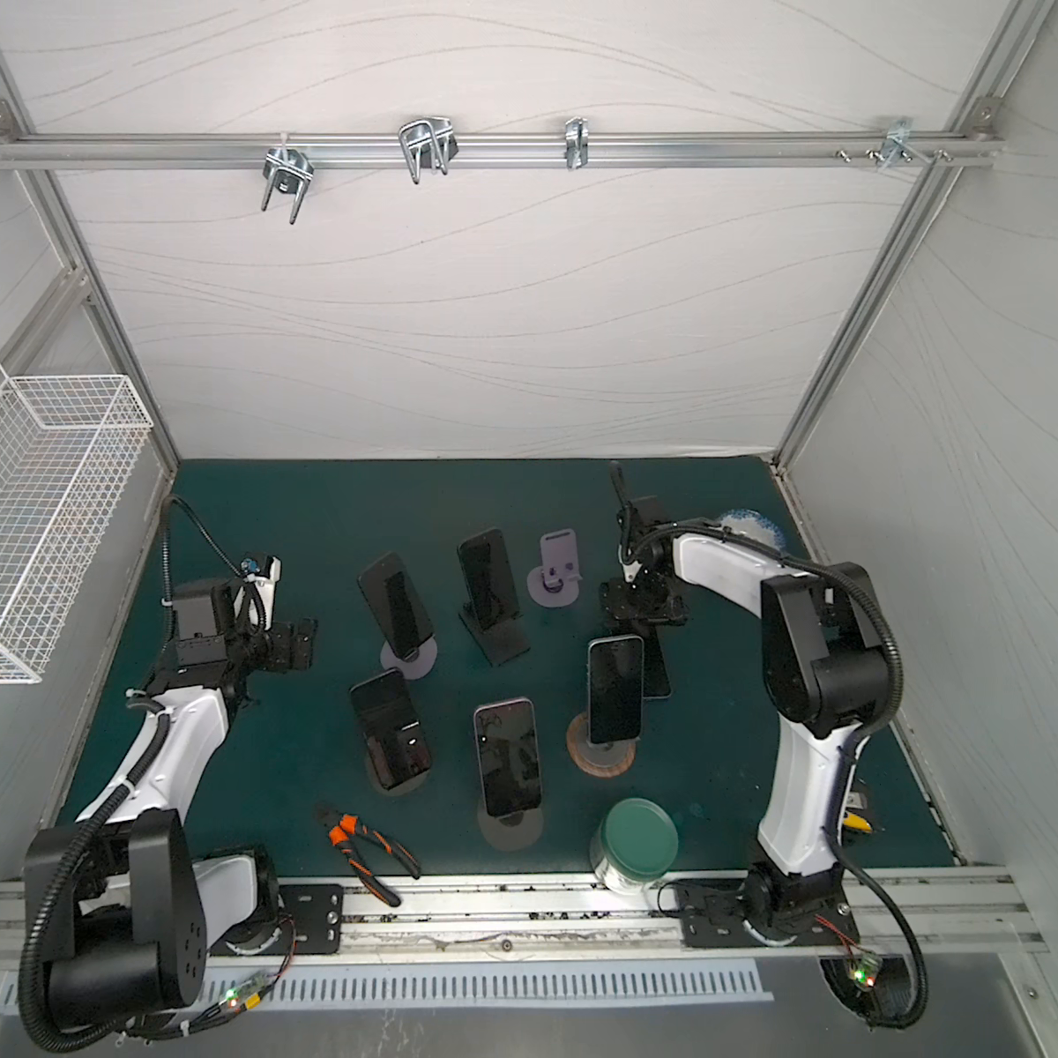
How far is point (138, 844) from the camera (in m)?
0.419
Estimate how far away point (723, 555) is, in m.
0.679
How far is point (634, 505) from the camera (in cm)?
86.4
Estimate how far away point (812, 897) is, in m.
0.659
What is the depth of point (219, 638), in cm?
67.8
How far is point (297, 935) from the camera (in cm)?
73.6
